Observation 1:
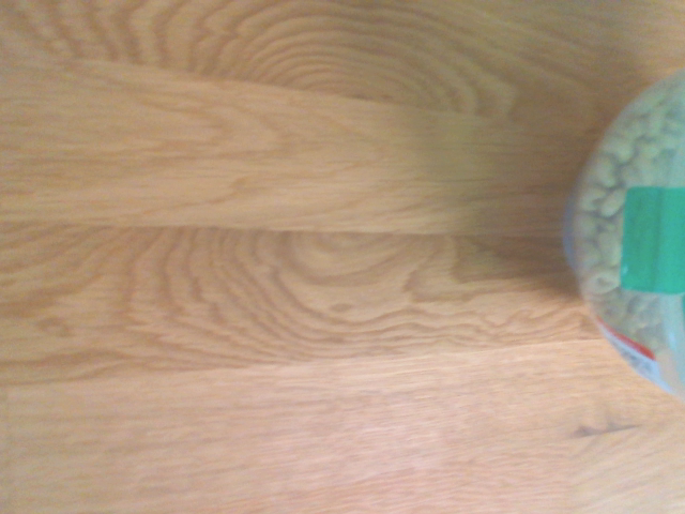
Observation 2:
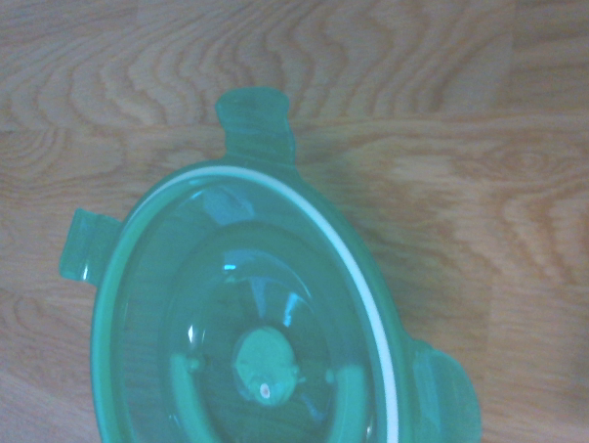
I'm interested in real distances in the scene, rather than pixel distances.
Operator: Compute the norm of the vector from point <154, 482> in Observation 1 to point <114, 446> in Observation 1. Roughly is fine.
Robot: 2 centimeters
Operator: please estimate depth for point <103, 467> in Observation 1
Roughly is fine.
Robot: 23 centimeters
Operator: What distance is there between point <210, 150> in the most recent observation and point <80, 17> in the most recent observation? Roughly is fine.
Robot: 14 centimeters
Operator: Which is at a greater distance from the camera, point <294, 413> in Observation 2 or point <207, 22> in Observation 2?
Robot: Point <207, 22> in Observation 2
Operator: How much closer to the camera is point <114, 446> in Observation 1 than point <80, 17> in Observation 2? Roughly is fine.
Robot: 12 centimeters
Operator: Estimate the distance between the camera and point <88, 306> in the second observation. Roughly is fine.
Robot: 34 centimeters
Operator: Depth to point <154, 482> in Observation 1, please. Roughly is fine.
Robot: 24 centimeters
